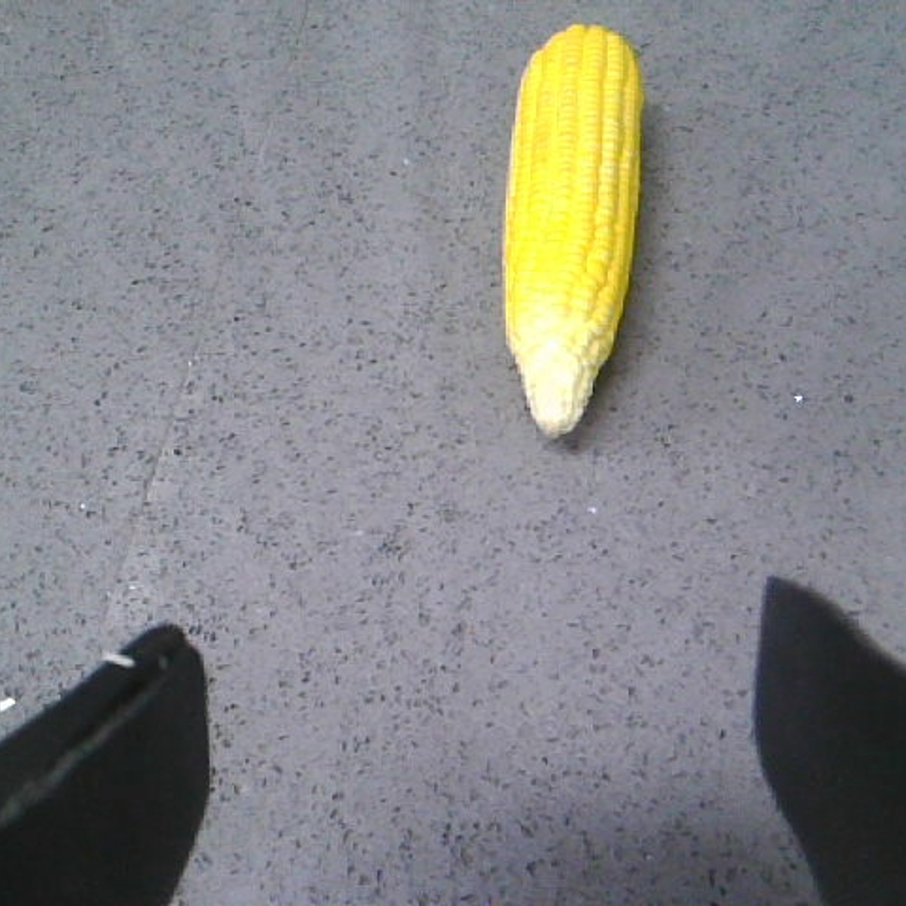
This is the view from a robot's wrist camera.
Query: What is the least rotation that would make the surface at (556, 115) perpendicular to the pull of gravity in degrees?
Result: 16°.
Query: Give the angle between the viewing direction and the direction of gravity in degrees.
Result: 32°.
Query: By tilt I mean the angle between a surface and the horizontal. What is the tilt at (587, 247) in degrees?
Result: 17°.
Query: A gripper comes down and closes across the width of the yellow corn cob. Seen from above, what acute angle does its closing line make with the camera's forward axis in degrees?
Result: 83°.
